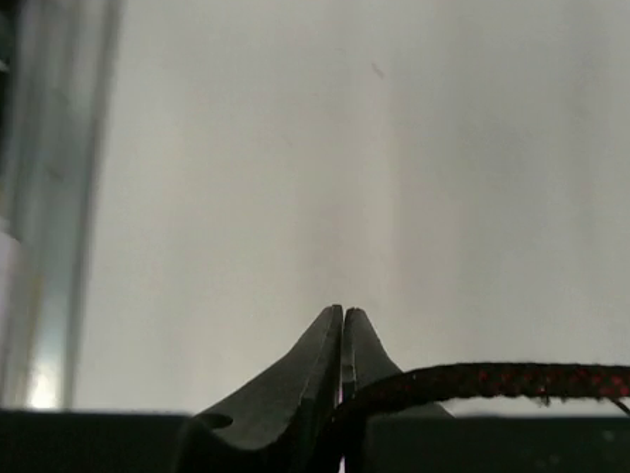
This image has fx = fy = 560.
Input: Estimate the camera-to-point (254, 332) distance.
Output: 393 mm
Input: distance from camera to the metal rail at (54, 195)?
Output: 377 mm
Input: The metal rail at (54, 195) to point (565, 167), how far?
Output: 415 mm
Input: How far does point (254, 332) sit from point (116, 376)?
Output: 93 mm
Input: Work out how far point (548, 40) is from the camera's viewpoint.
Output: 510 mm
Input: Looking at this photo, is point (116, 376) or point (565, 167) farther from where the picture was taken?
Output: point (565, 167)
